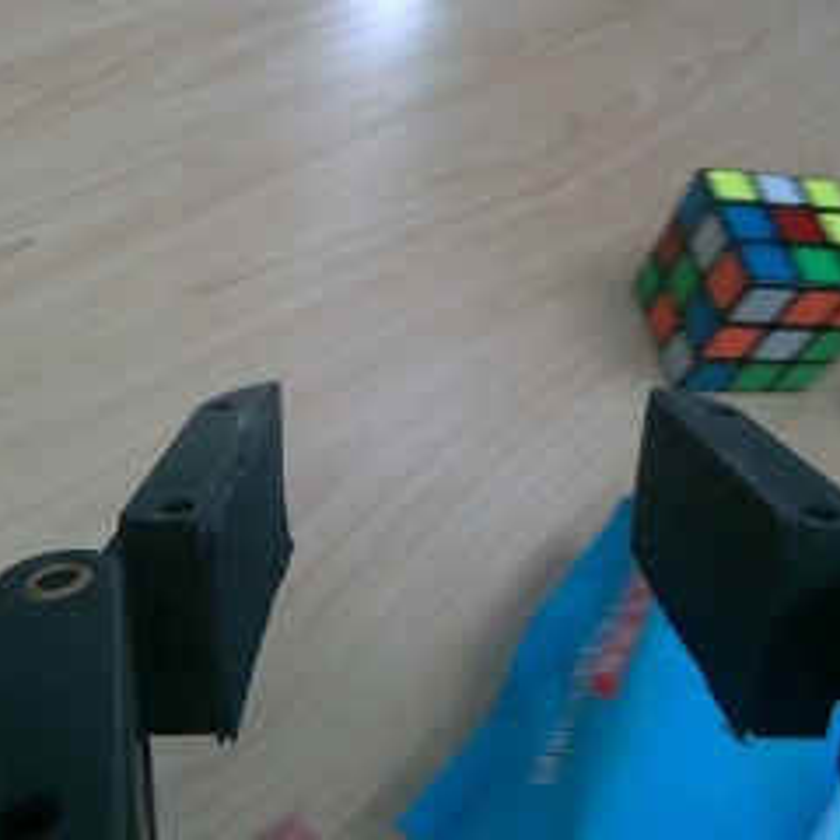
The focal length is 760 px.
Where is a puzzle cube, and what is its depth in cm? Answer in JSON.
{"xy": [764, 285], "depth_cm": 23.4}
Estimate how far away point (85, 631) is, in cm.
6.2
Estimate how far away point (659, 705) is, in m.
0.15
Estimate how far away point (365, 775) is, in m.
0.19
